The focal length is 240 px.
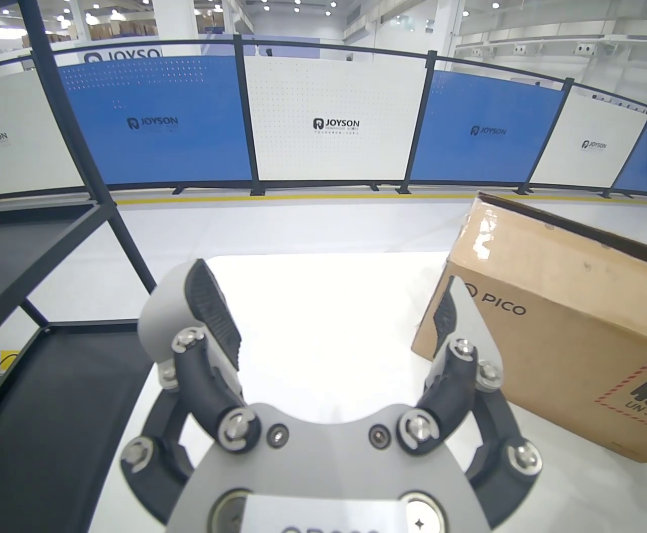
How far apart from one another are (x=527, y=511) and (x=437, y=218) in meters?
2.222

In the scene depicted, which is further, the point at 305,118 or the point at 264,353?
the point at 305,118

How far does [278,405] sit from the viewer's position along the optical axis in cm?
28.5

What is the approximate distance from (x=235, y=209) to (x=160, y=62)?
115.5cm

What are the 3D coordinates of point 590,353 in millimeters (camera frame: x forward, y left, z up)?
(206, -245, -82)

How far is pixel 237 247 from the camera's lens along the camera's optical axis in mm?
1645

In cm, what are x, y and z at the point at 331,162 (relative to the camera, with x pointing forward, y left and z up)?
(229.7, -1.7, 99.7)

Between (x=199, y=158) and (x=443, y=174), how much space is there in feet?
7.886

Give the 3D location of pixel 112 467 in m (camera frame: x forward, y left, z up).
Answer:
(0.223, 0.222, -0.205)

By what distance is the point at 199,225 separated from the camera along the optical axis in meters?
1.842

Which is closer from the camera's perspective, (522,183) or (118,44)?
(118,44)

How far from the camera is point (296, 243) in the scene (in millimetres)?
1727

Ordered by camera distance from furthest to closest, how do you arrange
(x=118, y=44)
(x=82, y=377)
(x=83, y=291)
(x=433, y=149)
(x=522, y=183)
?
(x=522, y=183), (x=433, y=149), (x=118, y=44), (x=83, y=291), (x=82, y=377)

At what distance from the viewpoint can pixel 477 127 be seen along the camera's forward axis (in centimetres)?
228.4

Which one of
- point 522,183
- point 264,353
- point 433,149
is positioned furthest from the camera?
point 522,183

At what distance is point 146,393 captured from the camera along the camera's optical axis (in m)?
0.284

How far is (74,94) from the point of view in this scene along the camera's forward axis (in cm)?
160.6

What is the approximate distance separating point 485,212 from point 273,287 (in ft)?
1.136

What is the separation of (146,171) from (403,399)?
2649 millimetres

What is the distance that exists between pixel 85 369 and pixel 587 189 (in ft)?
15.765

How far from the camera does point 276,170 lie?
7.395 feet

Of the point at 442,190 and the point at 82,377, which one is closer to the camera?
the point at 82,377

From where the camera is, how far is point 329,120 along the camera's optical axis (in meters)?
2.059
